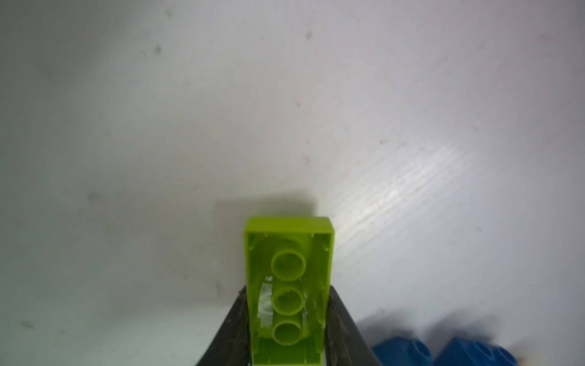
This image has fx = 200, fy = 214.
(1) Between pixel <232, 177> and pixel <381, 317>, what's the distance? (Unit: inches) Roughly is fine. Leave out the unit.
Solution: 4
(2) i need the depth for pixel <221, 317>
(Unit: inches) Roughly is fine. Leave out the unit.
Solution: 4
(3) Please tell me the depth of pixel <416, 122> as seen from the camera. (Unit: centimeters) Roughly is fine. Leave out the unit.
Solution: 7
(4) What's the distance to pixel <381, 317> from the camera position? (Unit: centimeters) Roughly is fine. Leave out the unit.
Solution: 11
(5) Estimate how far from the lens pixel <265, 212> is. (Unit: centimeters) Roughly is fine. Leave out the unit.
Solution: 8
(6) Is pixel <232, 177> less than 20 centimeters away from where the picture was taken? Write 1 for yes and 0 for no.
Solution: 1
